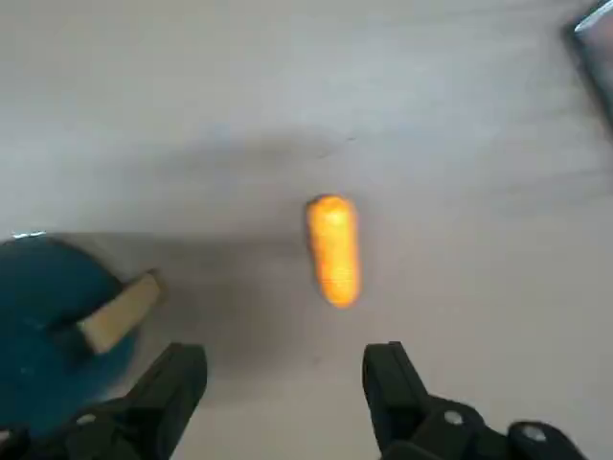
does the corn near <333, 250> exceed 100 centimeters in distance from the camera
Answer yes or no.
No.

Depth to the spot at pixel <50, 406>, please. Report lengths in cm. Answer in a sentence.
It's about 31 centimeters away.

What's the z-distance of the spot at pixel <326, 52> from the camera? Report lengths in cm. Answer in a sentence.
The depth is 39 centimeters.

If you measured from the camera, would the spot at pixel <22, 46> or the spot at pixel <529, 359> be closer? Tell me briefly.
The spot at pixel <22, 46>, it seems.

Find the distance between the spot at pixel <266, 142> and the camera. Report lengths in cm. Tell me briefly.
Estimated at 41 centimeters.

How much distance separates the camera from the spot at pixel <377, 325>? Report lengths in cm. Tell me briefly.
Maybe 47 centimeters.

